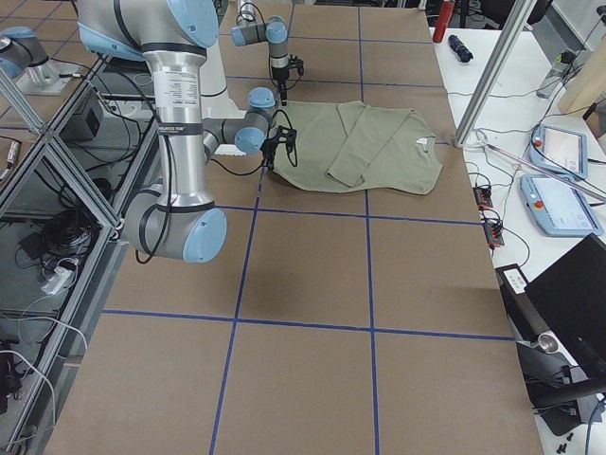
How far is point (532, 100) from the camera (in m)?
1.800
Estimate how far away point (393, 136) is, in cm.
147.5
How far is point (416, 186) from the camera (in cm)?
129.0
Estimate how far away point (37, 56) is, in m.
1.619
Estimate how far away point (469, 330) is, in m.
1.006
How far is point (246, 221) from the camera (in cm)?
122.7
